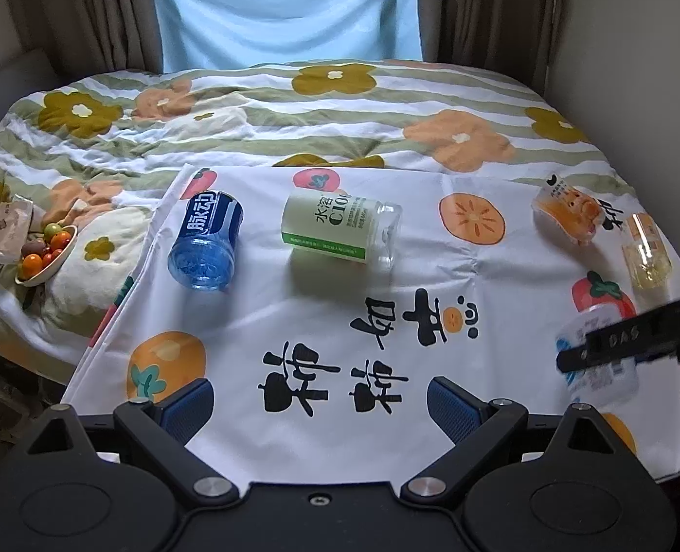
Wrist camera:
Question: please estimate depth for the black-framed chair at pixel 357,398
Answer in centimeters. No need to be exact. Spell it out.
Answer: not in view

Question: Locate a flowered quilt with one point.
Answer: 328,109

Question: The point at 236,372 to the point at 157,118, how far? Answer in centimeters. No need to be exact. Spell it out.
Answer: one hundred five centimetres

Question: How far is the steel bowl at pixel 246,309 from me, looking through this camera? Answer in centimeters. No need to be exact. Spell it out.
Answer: not in view

